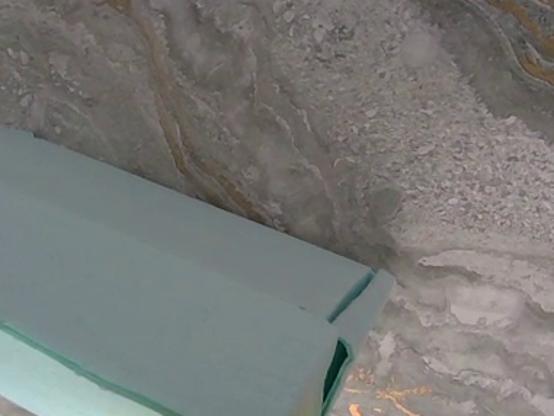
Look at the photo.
> How far off is the spot at pixel (544, 122) from the spot at pixel (503, 352)? Report lengths in mm. Tell me briefly.
81 millimeters or so.
> Please estimate how far the spot at pixel (461, 392) lies from the spot at pixel (444, 332). Report lengths in mm. Tell me briefly.
Somewhere around 23 millimeters.
> depth from camera for the spot at pixel (503, 352)
Report lengths in mm. Tell me briefly.
The depth is 199 millimeters.
